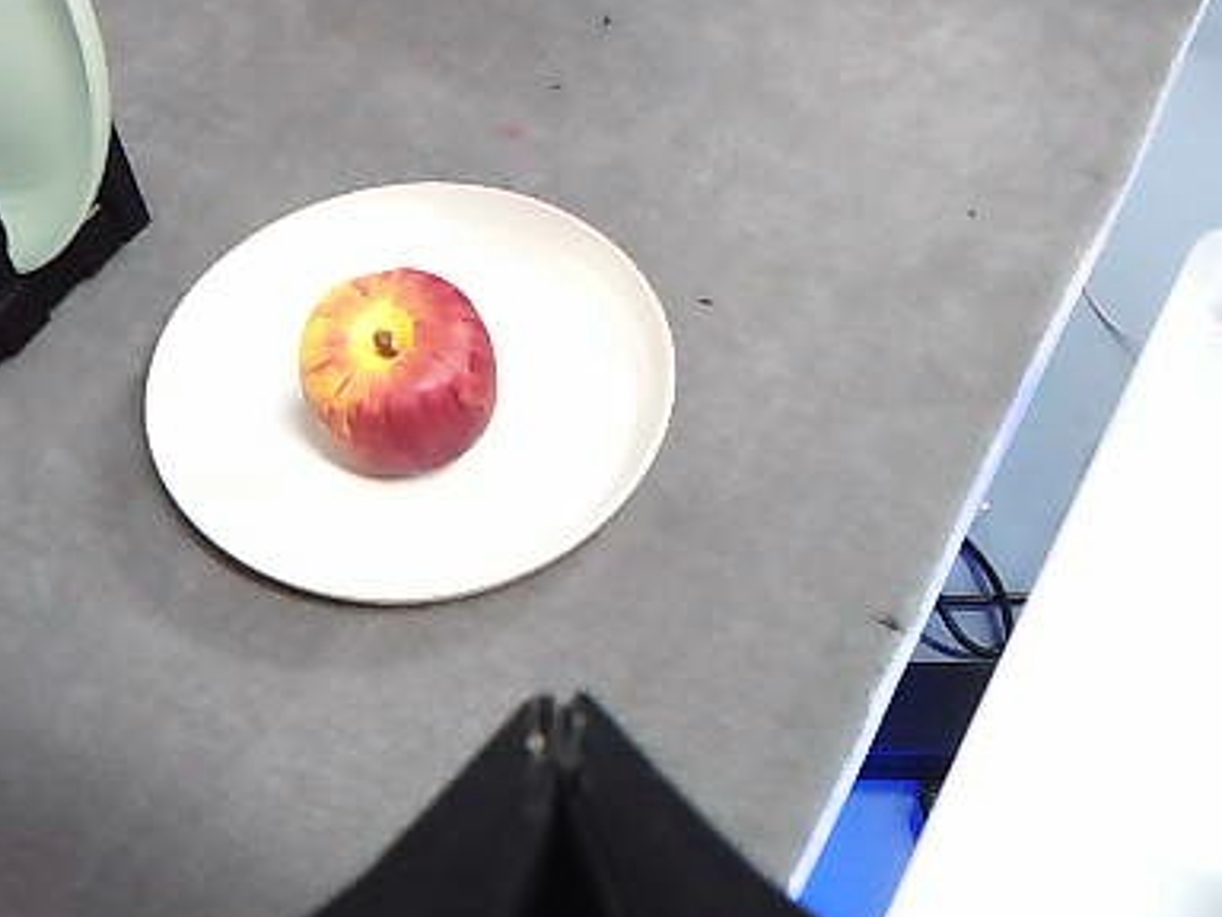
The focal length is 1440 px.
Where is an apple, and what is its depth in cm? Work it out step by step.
Position in the image: (396, 345)
Edges: (397, 269), (397, 472)
Apparent size = 472 - 269 = 203 px
Actual size ≈ 7.3 cm
Depth = focal length * actual size / apparent size = 1440 * 7.3 / 203 = 51.8 cm
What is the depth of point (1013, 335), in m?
0.576
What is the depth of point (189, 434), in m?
0.550
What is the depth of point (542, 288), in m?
0.590
